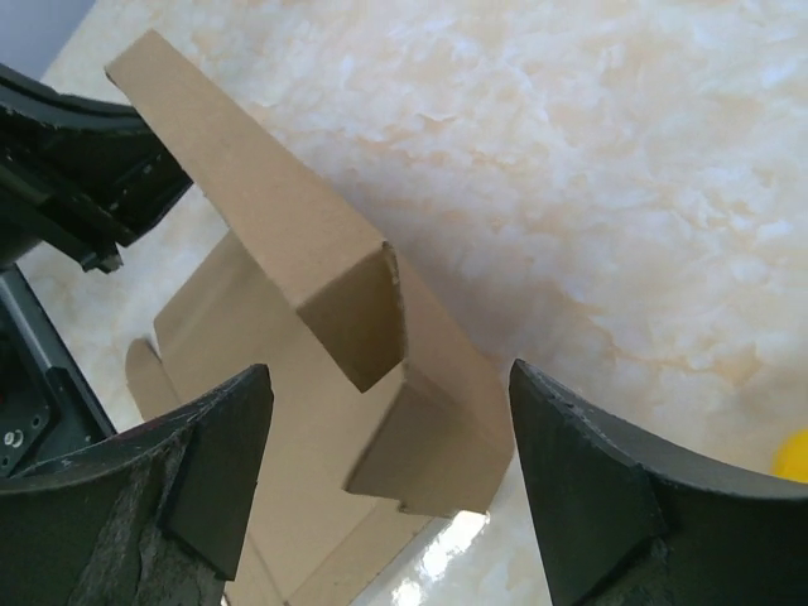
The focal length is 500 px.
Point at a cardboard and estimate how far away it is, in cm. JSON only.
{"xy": [341, 293], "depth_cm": 12.9}
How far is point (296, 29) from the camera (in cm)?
38.8
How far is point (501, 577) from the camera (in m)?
0.232
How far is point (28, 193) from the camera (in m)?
0.218
